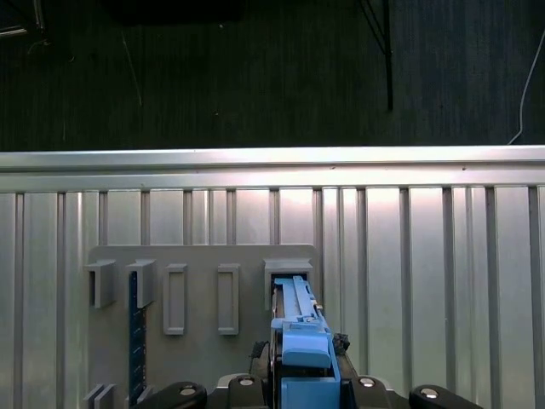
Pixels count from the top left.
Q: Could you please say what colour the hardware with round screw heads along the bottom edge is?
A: The hardware with the round screw heads is black.
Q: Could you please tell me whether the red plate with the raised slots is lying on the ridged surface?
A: The plate with the raised slots is on the ridged surface, but it is grey rather than red.
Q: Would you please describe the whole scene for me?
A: A ridged, silvery metal surface fills the lower part of the view, with a grey plate with raised slots resting on it. A light blue part surrounded by black hardware reaches in from the bottom edge, and a dark blue strip stands in one of the slots. Beyond the edge of the metal surface, there is a dark floor.
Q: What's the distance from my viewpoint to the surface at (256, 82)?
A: Maybe 105.5 cm.
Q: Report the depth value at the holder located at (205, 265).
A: I'd estimate 29.5 cm.
